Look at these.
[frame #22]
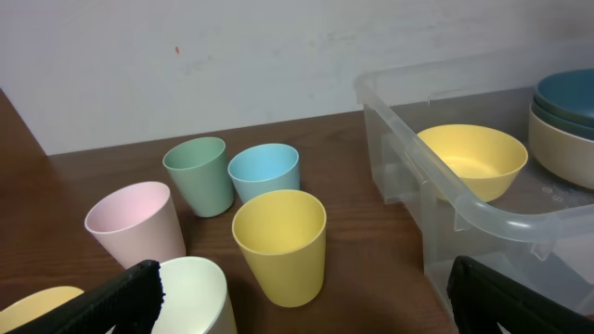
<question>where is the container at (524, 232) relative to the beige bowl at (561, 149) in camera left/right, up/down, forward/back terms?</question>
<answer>left by 0.162 m, down by 0.049 m and back by 0.164 m</answer>
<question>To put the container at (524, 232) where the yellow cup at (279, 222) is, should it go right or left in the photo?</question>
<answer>left</answer>
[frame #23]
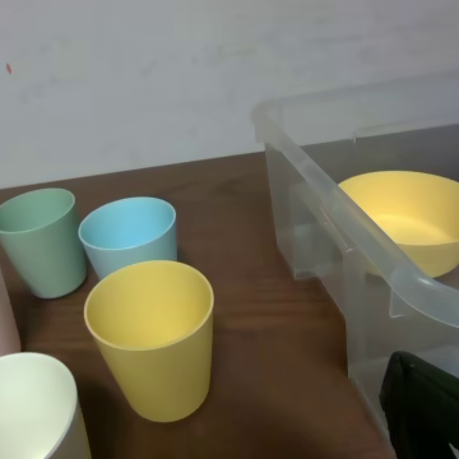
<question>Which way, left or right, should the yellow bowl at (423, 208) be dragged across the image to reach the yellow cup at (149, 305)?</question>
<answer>left</answer>
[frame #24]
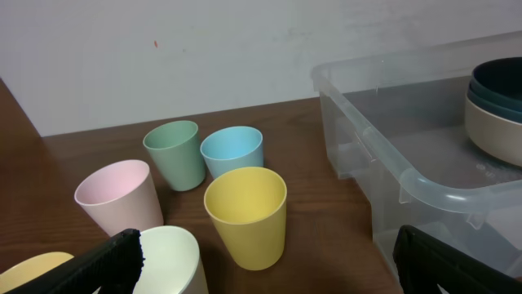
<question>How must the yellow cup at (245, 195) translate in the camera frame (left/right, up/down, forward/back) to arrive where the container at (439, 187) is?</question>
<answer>right by 0.118 m, up by 0.029 m and back by 0.137 m</answer>
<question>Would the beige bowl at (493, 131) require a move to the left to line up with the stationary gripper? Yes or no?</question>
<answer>yes</answer>
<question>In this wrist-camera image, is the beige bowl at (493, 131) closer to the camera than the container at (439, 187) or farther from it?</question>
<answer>farther</answer>
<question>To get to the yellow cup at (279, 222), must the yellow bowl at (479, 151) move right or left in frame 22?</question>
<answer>left</answer>
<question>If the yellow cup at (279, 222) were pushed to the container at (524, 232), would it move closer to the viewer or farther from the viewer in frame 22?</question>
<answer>closer</answer>
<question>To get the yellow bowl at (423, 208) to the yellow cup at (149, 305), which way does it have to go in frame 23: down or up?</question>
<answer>down</answer>
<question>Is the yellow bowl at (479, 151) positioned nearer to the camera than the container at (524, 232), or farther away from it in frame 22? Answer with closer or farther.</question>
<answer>farther</answer>
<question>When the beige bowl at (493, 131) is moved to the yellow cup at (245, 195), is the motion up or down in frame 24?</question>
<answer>down</answer>
